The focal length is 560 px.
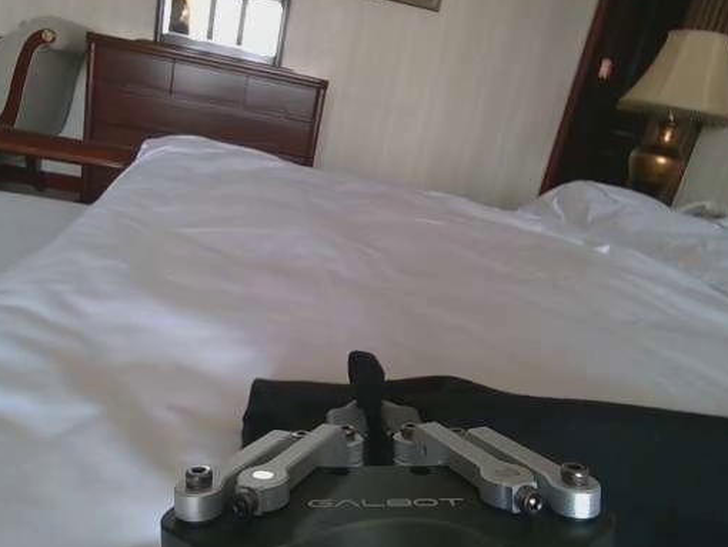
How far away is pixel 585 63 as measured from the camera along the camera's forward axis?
3.47m

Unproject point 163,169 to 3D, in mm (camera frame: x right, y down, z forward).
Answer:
(-379, -197, 1053)

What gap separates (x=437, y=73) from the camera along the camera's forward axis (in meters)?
3.40

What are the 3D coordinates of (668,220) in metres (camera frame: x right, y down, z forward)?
(0.674, -0.117, 1.281)

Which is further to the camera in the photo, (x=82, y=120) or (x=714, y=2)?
(x=82, y=120)

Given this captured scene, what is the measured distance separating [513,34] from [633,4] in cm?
67.7

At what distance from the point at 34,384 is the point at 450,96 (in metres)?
3.41

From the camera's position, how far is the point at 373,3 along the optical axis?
320.4 centimetres

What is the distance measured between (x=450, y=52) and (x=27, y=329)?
3.37 m

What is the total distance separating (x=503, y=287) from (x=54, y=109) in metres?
2.73

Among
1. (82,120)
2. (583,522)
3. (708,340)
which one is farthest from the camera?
(82,120)

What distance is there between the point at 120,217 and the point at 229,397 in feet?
1.45

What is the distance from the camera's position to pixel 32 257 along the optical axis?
1.666 feet

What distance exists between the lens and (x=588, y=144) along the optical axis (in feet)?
11.63

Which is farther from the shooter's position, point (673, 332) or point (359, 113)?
point (359, 113)

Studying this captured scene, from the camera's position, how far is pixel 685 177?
256.8 centimetres

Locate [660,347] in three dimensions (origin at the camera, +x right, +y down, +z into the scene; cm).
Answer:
(33.5, 8.5, 65.1)

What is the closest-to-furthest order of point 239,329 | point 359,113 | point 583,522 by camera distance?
point 583,522, point 239,329, point 359,113

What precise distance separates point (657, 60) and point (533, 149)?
52.24 inches

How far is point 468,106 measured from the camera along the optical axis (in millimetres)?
3495

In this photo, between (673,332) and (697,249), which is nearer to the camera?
(673,332)

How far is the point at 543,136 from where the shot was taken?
3.65 m

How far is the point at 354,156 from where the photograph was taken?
3.45 m
